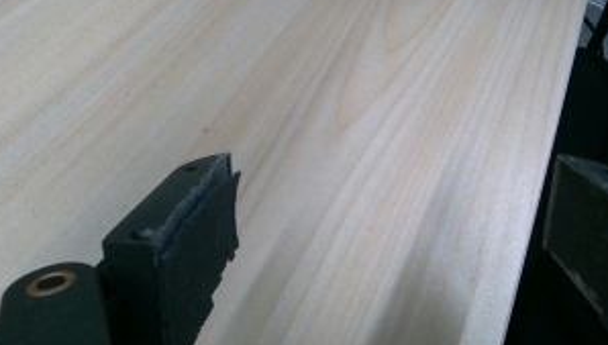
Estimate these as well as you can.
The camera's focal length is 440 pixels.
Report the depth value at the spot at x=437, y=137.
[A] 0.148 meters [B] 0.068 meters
A
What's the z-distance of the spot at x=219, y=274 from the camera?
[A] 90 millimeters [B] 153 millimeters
A
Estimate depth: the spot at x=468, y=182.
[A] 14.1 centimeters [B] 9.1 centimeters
A
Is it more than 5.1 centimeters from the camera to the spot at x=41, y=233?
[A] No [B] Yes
B
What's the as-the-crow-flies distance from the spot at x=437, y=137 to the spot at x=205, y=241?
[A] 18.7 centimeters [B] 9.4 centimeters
B
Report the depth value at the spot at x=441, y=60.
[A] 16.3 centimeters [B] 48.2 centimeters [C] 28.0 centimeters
A
